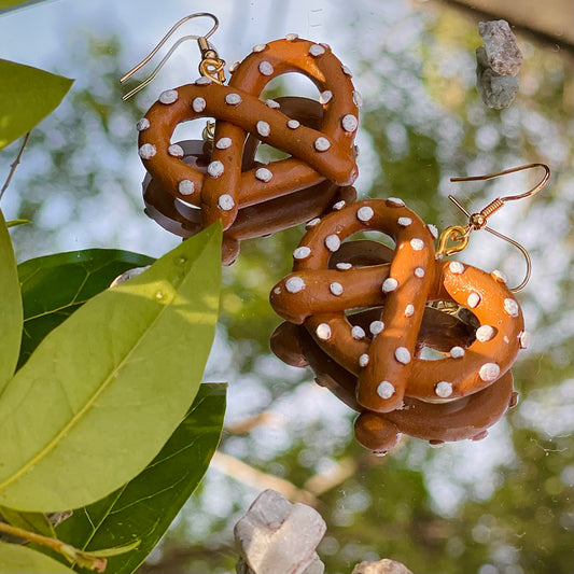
the stone at (493, 84) real width ... 0.006 m
3D dist the pretzel earring at (402, 323) to the earring hook loop at (484, 215) ... 0.030 m
the stone at (493, 84) real-world length ... 0.010 m
farther item, the stone at (493, 84) vs the pretzel earring at (402, 323) ... the stone
width across the pretzel earring at (402, 323) ... 0.034 m
